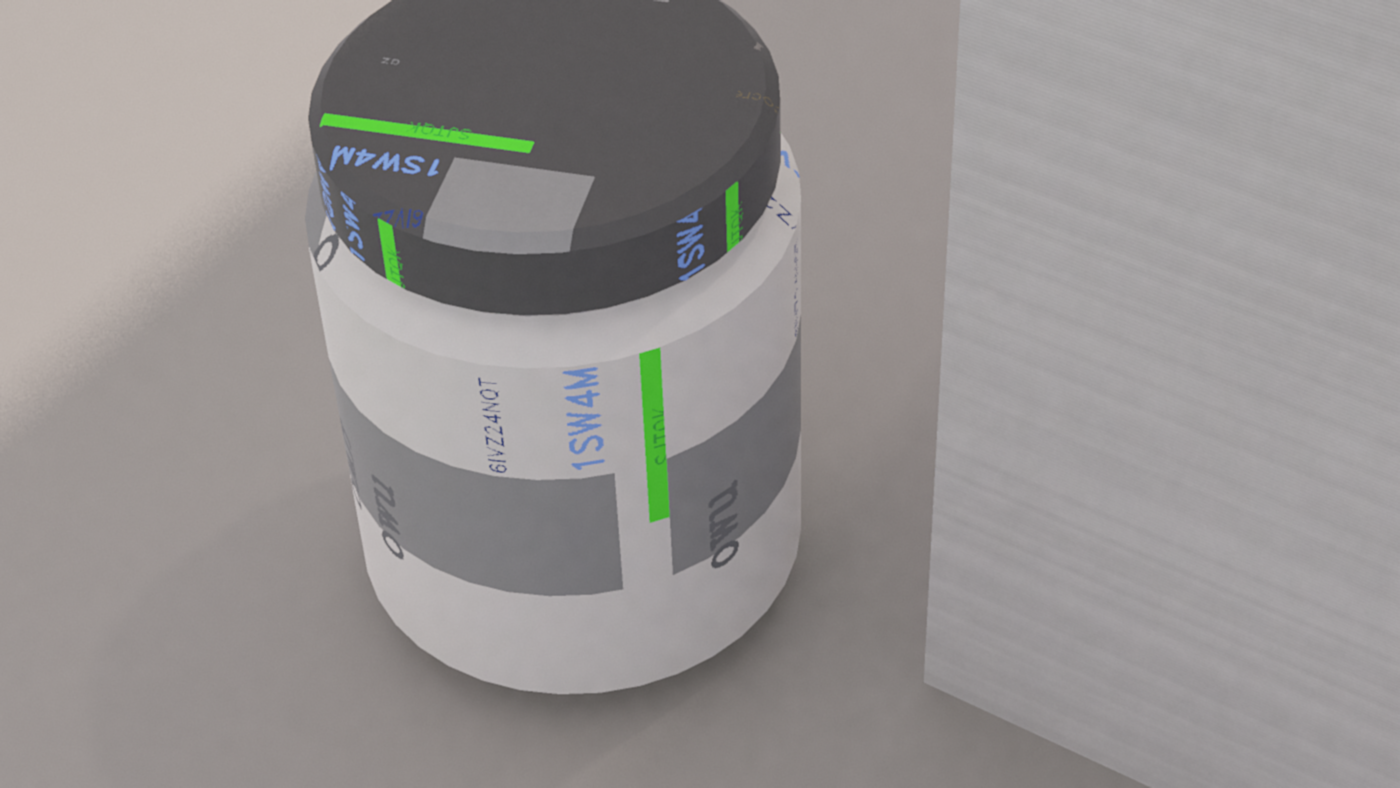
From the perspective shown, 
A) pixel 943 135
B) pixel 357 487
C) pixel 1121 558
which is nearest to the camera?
pixel 1121 558

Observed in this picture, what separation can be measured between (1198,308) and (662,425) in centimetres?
7.9

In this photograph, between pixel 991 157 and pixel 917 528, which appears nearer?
pixel 991 157

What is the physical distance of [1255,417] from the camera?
1.066ft

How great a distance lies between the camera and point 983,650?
1.270ft

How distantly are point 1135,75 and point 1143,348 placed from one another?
0.042 meters

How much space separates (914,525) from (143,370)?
14.1 centimetres

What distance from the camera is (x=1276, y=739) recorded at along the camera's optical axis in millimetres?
362

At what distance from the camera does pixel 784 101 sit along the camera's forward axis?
505 mm

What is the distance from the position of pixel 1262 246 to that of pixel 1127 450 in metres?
0.045

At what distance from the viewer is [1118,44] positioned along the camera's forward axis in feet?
0.982

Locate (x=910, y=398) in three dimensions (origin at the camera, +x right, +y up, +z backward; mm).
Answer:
(37, -1, -445)

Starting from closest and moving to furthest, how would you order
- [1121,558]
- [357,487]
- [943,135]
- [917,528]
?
[1121,558], [357,487], [917,528], [943,135]

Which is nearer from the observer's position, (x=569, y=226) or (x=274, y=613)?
(x=569, y=226)

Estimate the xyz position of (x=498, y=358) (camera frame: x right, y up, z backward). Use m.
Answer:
(-0.027, 0.005, -0.345)

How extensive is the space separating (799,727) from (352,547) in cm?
8.3

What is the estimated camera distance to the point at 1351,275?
302 millimetres

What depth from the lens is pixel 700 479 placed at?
36.9cm

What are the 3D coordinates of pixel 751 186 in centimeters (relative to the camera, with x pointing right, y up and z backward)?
(0.7, 2.8, -34.7)

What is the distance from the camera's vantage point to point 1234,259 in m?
0.310

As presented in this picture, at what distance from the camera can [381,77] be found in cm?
35.7

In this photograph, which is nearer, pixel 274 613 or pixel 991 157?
pixel 991 157

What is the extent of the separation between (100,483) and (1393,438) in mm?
224
